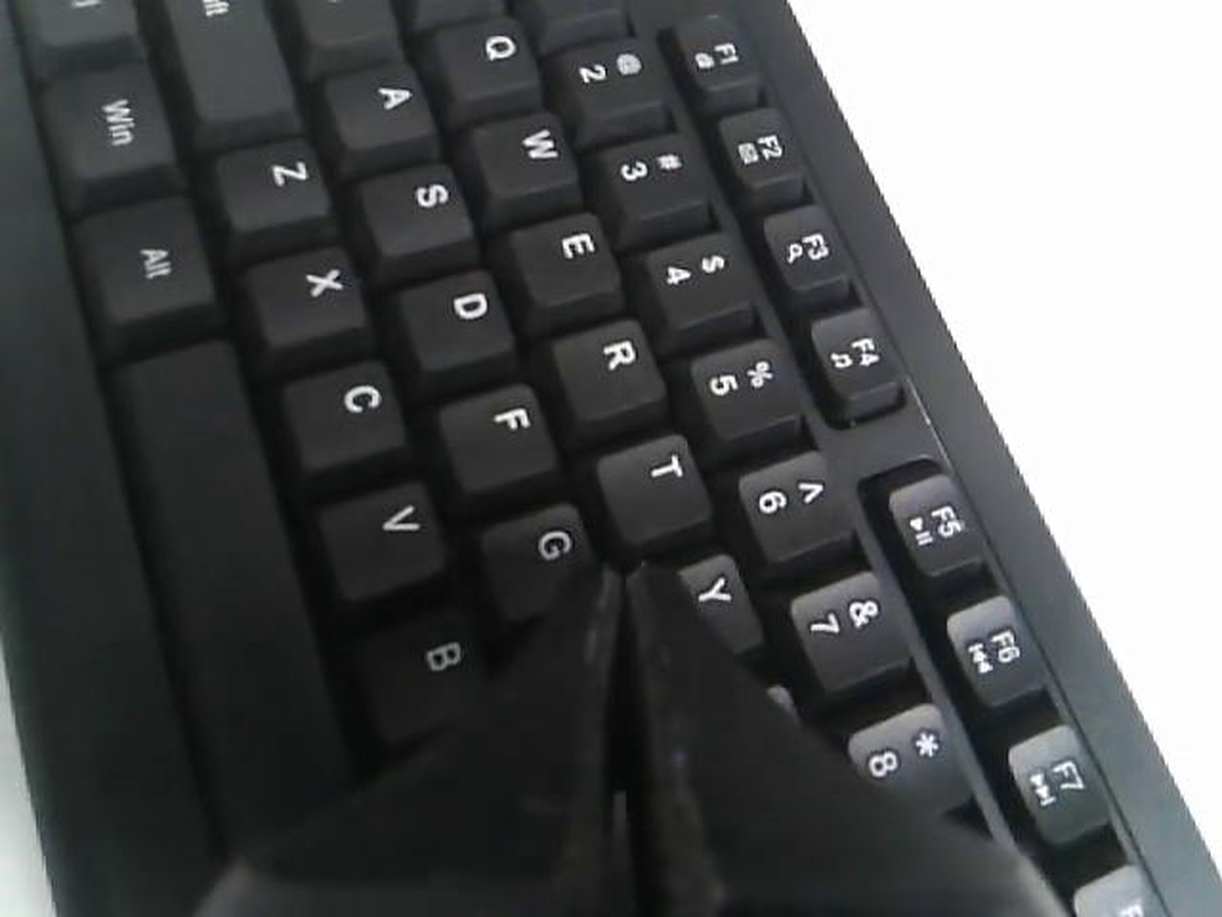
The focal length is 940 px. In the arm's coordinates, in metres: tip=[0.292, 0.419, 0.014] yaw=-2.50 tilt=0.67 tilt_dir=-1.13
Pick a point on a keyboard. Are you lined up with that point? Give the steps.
Keyboard: pixel (413, 306)
Spot straight below the gripper: (611, 686)
Offset right in the image ≈ -0.030 m
Offset up in the image ≈ 0.054 m
Image right, in the arm's axes = (cos(yaw), sin(yaw)) = (cos(-2.50), sin(-2.50)) = (-0.801, -0.598)
Image up, in the arm's axes = (-sin(yaw), cos(yaw)) = (0.598, -0.801)
Move = offset right * image right + offset up * image up = -0.030 * (-0.801, -0.598) + 0.054 * (0.598, -0.801) = (0.056, -0.025) m
Goal = tip + move = (0.292, 0.419) + (0.056, -0.025) = (0.348, 0.394) m
Length of the move = sqrt(0.056^2 + (-0.025)^2) = 0.061 m
Lined up (within 0.02 m)? 0.061 >= 0.02, so no
